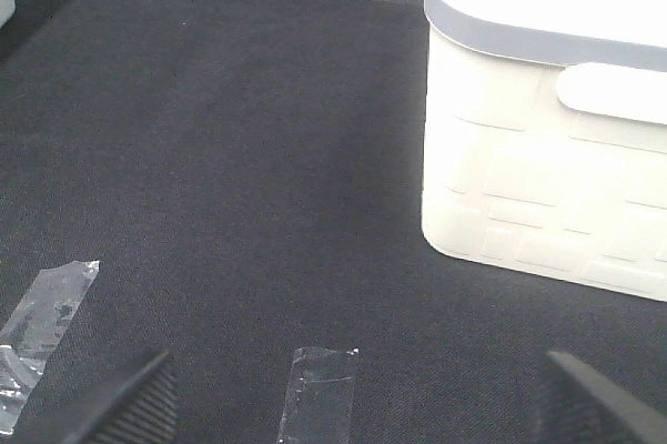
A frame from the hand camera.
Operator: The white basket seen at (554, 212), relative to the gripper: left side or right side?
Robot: Right, no doubt.
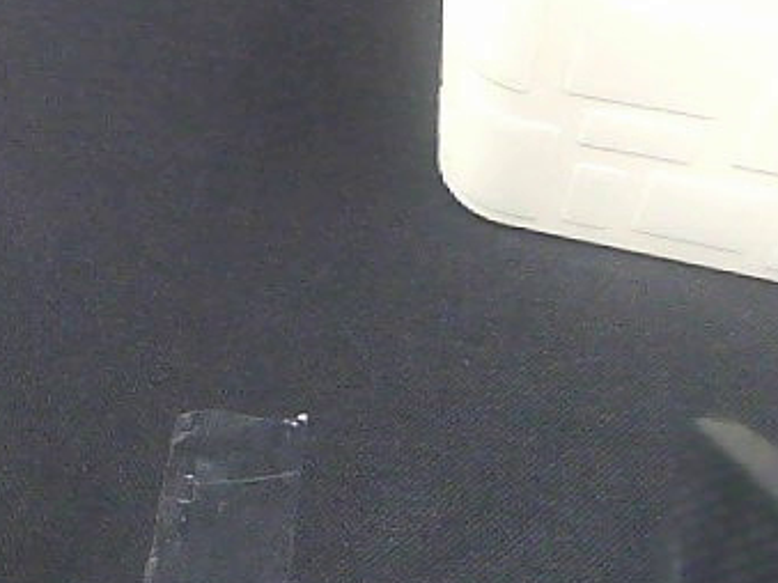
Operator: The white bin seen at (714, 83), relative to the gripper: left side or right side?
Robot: Right, no doubt.
